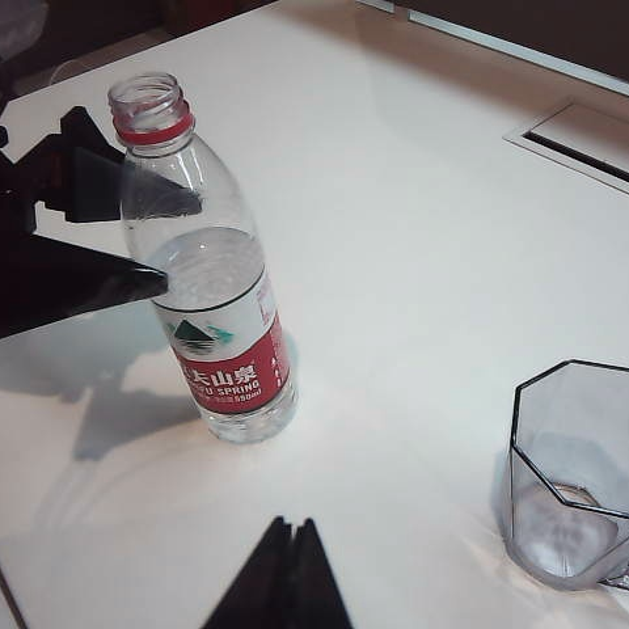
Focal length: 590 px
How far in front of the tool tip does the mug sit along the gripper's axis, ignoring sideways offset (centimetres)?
15.8 cm
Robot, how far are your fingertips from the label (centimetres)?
21.8 cm
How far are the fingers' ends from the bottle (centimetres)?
18.7 cm
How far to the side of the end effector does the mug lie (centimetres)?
right by 14.8 cm
